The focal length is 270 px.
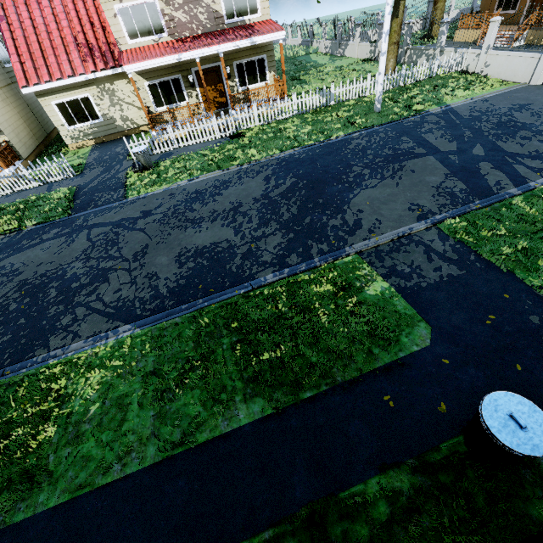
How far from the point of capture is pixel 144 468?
13.2 feet

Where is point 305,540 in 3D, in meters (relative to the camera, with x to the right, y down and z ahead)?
(0.41, 3.22, 3.24)

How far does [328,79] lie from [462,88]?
350 inches

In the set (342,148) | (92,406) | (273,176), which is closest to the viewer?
(92,406)

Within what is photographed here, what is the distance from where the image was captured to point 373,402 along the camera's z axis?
421 cm

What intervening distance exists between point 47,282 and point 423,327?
31.6 ft

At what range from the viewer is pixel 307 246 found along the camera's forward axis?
7266 millimetres

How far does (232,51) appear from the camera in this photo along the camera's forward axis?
49.2 ft

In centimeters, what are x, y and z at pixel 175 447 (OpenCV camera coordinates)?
(-148, 271, 418)

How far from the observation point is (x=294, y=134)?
1305cm

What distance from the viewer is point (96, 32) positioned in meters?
14.2

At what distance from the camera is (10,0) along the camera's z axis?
45.0ft

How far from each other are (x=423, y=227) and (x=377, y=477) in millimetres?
5793

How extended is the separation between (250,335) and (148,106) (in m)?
15.9

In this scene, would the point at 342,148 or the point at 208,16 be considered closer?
the point at 342,148

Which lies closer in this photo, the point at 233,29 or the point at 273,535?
the point at 273,535

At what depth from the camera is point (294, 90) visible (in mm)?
18312

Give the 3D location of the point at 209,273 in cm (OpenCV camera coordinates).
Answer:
(-162, 6, 706)

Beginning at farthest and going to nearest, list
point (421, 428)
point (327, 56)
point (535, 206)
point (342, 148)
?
point (327, 56)
point (342, 148)
point (535, 206)
point (421, 428)

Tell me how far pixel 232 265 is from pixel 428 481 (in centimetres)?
557

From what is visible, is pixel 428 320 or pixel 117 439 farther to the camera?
pixel 428 320

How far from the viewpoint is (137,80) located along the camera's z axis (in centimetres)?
1445

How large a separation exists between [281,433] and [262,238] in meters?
5.01
